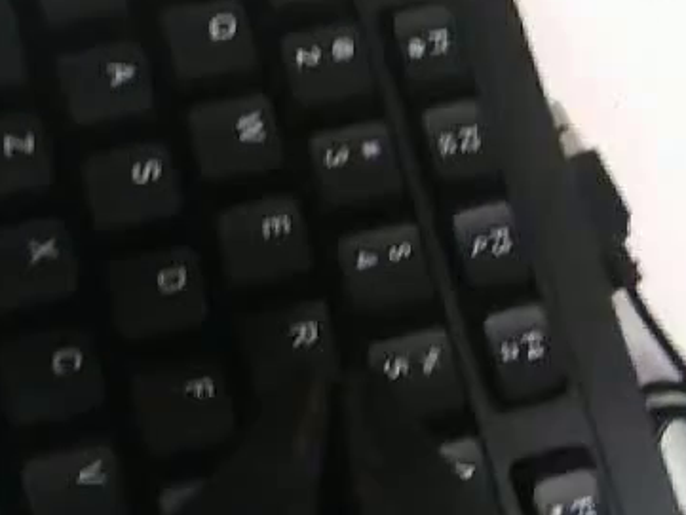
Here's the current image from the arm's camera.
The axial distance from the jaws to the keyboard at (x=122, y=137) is 2 inches.
